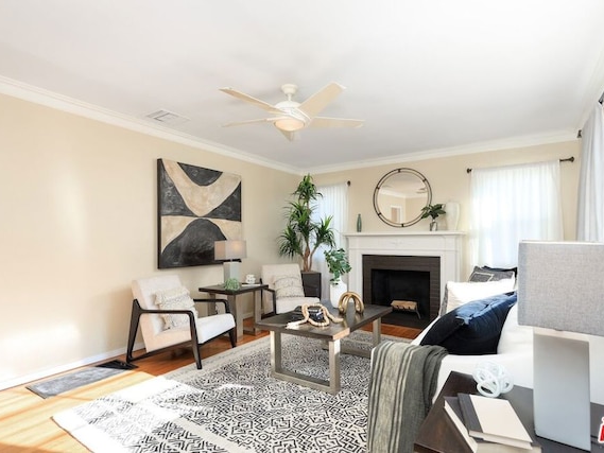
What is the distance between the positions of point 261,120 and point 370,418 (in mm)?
2352

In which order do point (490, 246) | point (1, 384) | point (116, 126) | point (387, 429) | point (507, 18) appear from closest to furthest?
1. point (387, 429)
2. point (507, 18)
3. point (1, 384)
4. point (116, 126)
5. point (490, 246)

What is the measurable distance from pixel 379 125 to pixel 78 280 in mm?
3579

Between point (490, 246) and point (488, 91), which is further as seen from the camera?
point (490, 246)

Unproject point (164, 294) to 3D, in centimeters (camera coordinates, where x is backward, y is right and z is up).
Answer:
(-354, -139, -69)

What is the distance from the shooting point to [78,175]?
3465 millimetres

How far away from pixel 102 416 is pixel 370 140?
4019 mm

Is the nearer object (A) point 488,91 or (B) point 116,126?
(A) point 488,91

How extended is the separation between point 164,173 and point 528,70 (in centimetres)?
377

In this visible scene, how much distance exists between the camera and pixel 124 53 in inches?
99.1

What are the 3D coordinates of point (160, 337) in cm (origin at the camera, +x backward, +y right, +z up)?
(-337, -136, -107)

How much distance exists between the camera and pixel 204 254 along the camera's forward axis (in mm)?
4629

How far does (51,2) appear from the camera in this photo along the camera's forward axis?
1.99m

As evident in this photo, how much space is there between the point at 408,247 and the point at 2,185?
468 centimetres

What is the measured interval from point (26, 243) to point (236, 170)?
2.74 m

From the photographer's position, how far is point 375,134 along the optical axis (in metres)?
4.34

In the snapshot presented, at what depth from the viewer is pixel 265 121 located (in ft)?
9.53

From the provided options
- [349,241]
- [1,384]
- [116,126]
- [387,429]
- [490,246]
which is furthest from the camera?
[349,241]

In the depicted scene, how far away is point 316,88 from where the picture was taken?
298cm

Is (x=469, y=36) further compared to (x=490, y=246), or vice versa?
(x=490, y=246)

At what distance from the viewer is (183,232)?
4372mm

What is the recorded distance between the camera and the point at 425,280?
5.22m

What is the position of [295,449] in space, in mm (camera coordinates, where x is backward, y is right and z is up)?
(-2046, -36, -1315)
